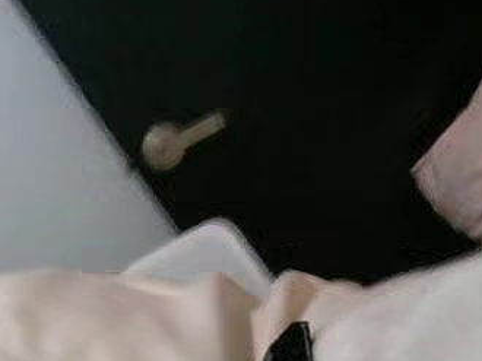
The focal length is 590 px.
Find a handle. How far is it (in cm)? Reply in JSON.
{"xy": [178, 141], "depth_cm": 98.2}
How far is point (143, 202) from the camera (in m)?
0.982
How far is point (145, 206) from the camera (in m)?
0.984
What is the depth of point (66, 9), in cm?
88.2
